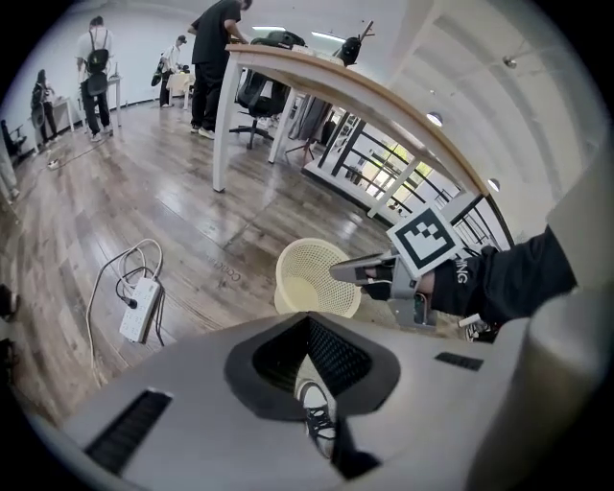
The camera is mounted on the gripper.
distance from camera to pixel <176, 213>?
Approximately 59.1cm
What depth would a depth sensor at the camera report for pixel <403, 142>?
Approximately 79.8cm
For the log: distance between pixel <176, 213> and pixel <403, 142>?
Approximately 150.2cm
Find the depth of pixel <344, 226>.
Approximately 107.3cm
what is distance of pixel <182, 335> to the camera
Approximately 35.0cm
